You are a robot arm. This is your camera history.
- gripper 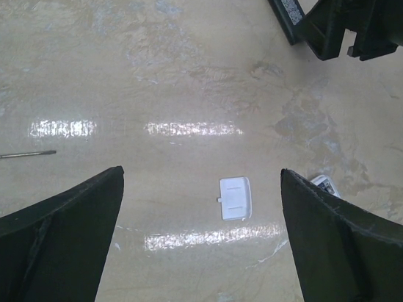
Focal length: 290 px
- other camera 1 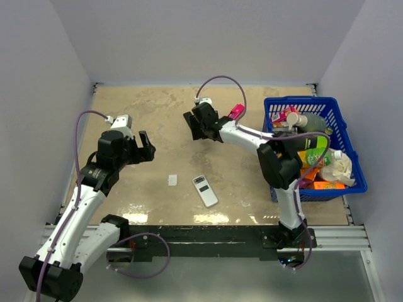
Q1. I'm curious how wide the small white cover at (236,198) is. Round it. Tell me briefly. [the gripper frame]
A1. Probably around 4 centimetres.

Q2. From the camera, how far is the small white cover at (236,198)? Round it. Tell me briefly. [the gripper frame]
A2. The depth is 34 centimetres.

